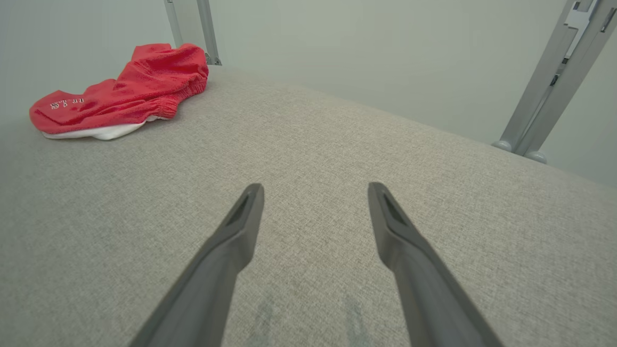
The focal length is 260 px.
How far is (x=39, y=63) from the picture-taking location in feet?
2.024

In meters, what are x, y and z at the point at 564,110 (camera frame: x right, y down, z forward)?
(0.455, -0.111, 0.451)

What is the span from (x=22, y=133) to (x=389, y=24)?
65.5 centimetres

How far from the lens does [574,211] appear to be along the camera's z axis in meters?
0.205

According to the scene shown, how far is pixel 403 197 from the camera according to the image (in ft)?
0.696

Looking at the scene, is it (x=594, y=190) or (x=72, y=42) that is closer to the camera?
(x=594, y=190)

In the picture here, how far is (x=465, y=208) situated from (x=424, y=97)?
45.8 centimetres

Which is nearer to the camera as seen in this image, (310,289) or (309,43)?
(310,289)

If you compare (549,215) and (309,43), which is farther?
(309,43)

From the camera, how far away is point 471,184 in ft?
0.748

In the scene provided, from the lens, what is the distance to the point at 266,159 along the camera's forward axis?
250 millimetres

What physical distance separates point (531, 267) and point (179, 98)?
1.282ft

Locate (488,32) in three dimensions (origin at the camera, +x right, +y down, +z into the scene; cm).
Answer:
(33.0, -25.9, 46.9)

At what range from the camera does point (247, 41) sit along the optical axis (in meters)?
0.844

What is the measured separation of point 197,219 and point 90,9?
81.6cm

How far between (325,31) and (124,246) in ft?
2.170

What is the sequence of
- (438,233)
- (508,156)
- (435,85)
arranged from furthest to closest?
(435,85) > (508,156) > (438,233)

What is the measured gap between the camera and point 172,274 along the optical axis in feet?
0.532

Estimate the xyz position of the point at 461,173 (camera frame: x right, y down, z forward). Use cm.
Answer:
(14.0, 0.0, 24.2)

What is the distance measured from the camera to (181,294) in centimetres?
6.1

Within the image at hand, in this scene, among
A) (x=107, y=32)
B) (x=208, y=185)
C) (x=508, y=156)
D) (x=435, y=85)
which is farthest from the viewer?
(x=107, y=32)

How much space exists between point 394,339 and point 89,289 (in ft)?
0.593

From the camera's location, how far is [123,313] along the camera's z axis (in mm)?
145
